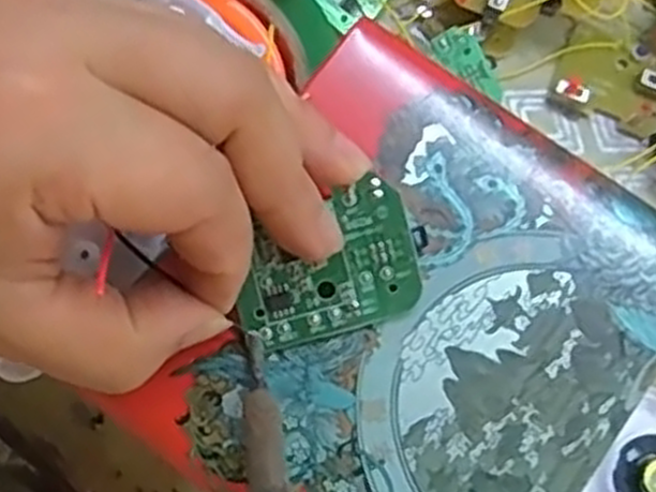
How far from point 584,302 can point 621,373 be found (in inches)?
0.70

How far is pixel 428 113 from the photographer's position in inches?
8.42

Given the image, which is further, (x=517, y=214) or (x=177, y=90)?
(x=517, y=214)

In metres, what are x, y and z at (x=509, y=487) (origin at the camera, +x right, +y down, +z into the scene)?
(0.040, 0.053, 0.193)

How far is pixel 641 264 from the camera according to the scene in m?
0.208

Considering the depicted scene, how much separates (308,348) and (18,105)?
0.304ft

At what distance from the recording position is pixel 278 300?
194 mm

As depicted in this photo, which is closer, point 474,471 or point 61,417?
point 474,471

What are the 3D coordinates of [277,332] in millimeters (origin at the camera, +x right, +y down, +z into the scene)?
(-12, 20, 195)

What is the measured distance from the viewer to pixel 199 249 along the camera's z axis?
0.162 metres

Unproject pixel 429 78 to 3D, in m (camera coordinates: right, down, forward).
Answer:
(0.025, -0.042, 0.217)

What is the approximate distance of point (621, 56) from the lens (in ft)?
1.059

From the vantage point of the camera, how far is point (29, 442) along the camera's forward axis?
0.273m

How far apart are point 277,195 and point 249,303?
0.033m

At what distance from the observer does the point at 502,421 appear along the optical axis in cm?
19.7

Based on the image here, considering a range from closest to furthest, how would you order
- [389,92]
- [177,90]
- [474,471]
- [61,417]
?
[177,90], [474,471], [389,92], [61,417]

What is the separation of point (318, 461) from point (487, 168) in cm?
8.1

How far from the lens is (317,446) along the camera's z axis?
0.192 m

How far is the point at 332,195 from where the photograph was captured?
0.193m

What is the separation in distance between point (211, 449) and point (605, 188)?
0.113m

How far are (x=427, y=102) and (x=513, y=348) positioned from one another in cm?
6.3

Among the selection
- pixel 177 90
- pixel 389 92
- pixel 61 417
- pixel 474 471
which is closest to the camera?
pixel 177 90

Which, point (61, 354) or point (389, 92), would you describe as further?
point (389, 92)
